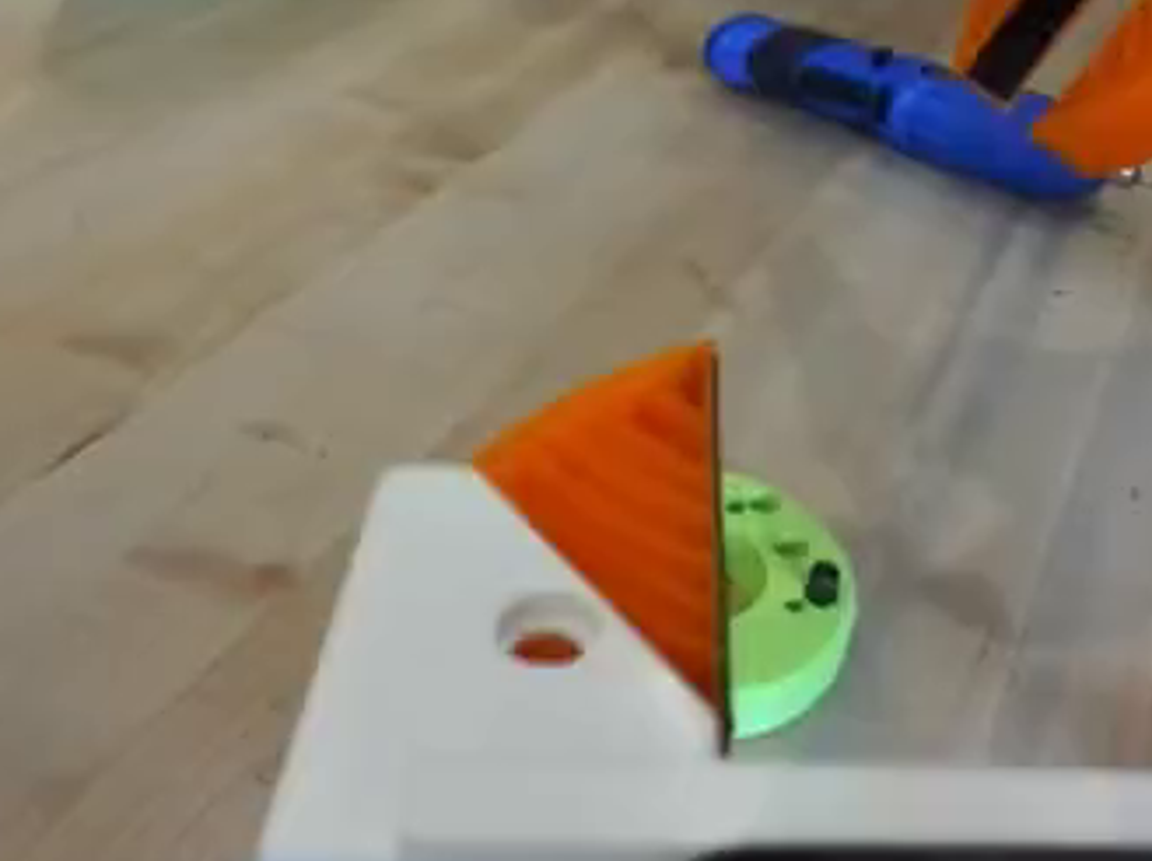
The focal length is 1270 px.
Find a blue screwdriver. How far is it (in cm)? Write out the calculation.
Location: (898, 103)
Edges: (893, 151), (924, 58)
Span in pixels = √((924 - 893)² + (151 - 58)²) = 98 px
Actual span ≈ 4.7 cm
Depth = focal length × actual span / span in pixels = 1270 × 4.7 / 98 = 60.9 cm
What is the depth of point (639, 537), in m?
0.124
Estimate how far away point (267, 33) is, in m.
0.673
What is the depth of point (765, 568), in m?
0.369
